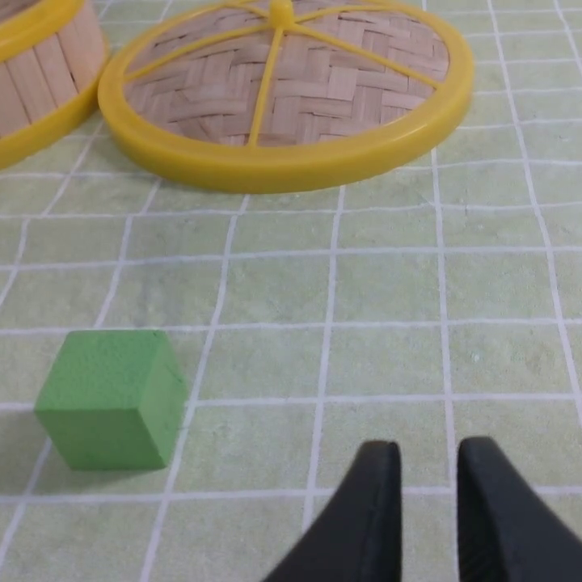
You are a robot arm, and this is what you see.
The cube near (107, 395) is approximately 2.0 in in width.
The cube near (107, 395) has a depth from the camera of 9.4 in.
